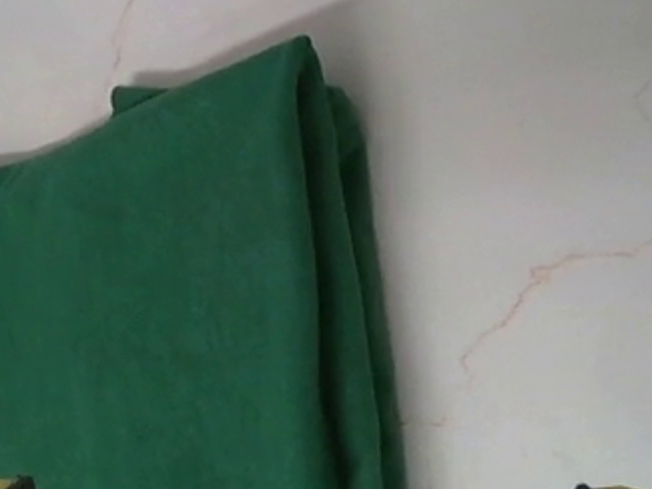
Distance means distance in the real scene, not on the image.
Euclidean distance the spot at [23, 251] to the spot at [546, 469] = 183 mm
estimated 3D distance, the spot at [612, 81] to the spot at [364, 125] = 65 mm
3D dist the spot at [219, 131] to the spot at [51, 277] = 87 mm
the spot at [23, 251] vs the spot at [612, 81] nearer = The spot at [612, 81]
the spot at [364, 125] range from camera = 213 mm
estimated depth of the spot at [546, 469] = 184 mm
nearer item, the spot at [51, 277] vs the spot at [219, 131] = The spot at [219, 131]
